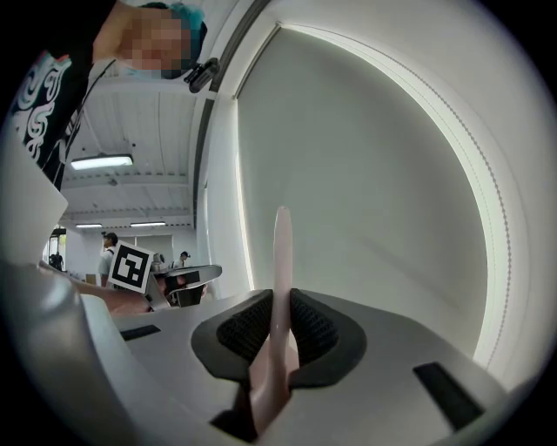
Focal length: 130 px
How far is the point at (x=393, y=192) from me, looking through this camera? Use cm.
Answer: ~18.0 centimetres.
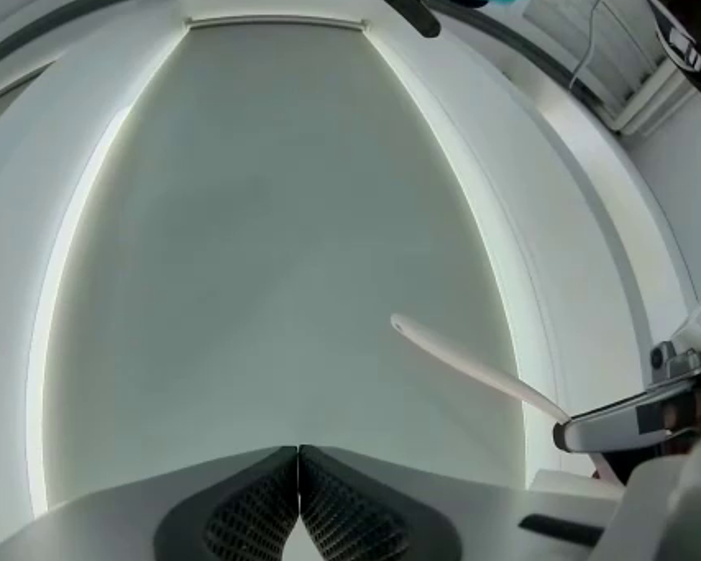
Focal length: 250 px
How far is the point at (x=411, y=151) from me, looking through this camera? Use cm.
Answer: ~57.3 centimetres.
